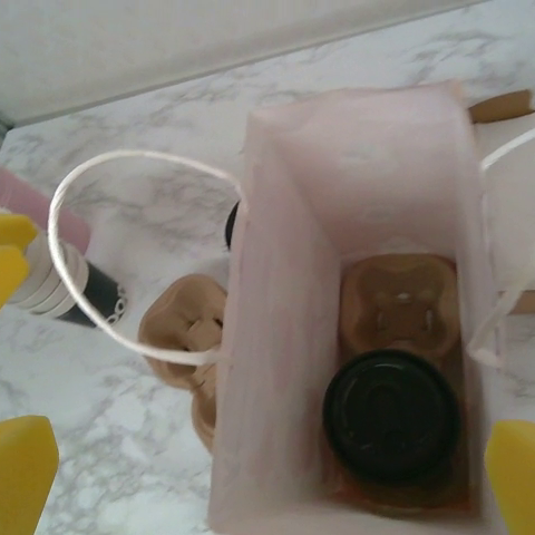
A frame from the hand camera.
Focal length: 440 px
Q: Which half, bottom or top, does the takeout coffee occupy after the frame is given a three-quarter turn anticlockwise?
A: bottom
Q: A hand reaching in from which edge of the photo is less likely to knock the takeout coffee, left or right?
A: left
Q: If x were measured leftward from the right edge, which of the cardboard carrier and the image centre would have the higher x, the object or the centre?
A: the centre
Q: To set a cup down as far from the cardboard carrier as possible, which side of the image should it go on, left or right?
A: left
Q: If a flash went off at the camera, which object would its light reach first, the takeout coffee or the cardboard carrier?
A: the takeout coffee
